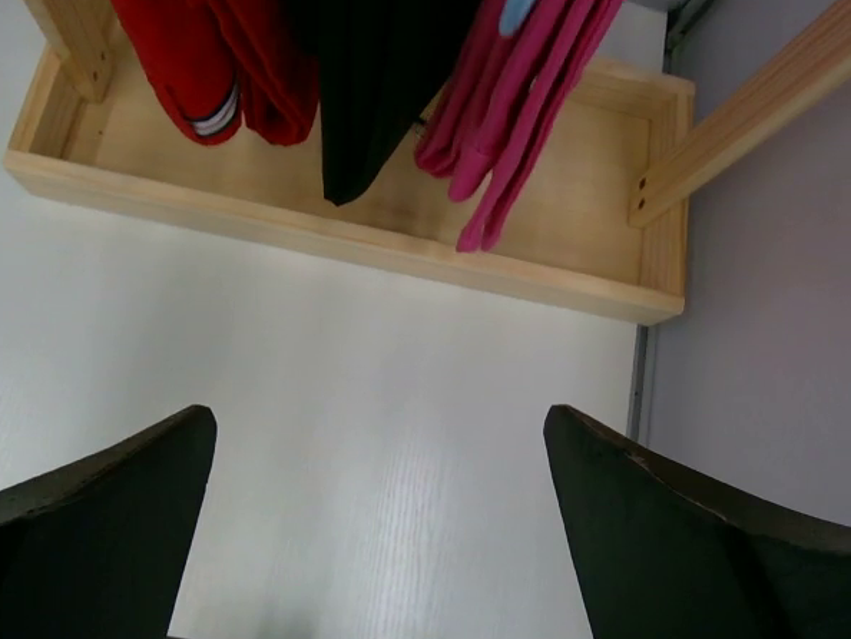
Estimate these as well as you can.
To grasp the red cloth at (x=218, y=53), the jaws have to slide left.
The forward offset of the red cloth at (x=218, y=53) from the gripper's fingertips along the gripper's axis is 0.24 m.
